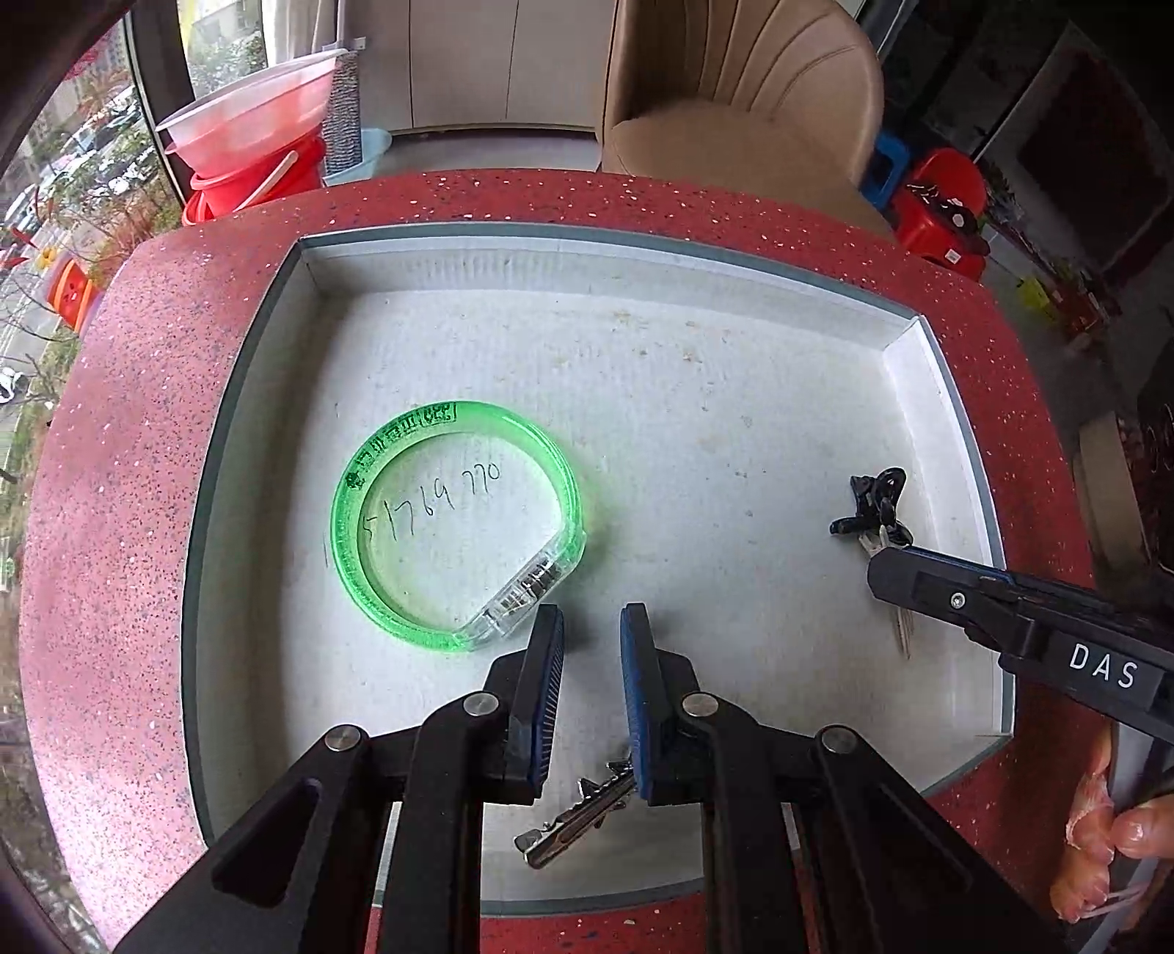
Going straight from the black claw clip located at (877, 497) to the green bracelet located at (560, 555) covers 12 centimeters.
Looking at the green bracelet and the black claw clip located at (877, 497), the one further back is the black claw clip.
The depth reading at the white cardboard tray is 17 centimeters.
